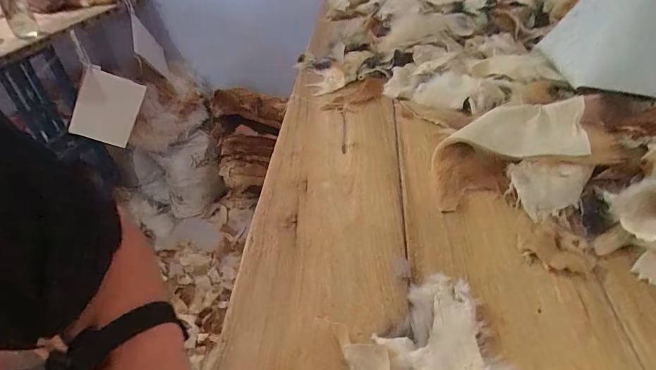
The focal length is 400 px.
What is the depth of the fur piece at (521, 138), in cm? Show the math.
Edge pixels: (433, 176), (585, 110)
Physical size ≈ 25.1 cm
Size in pixels = √((585 − 433)² + (176 − 110)²) = 166 px
Depth = focal length × physical size / size in pixels = 400 × 25.1 / 166 = 60.5 cm
